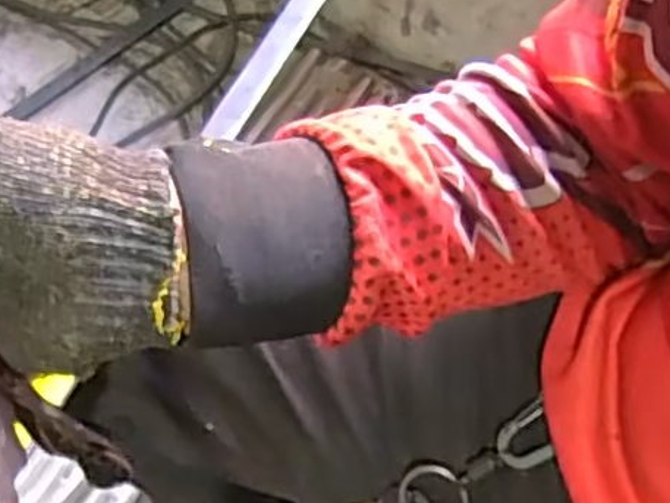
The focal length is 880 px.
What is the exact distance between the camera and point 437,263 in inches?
13.09

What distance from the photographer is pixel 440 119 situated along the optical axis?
346 mm

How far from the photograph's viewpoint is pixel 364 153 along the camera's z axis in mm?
318

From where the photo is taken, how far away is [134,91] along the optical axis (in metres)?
1.068

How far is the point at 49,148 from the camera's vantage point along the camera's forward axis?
0.875 feet

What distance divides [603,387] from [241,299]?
166 mm

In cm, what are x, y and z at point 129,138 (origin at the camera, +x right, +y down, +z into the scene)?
(-24.7, -13.5, 102.2)

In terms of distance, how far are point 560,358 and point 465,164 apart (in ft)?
0.359

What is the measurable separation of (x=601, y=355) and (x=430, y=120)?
0.123 m

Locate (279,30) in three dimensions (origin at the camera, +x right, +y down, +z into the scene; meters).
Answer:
(-0.038, -0.151, 0.586)

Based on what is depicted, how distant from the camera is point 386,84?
1069 millimetres

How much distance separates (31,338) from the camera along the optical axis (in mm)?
286

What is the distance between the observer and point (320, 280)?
316 mm

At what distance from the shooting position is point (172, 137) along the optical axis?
3.408 ft

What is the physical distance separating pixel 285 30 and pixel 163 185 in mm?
328

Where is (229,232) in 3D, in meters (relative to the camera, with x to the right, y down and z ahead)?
(-0.036, -0.007, 0.296)

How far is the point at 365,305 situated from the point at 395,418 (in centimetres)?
15.0
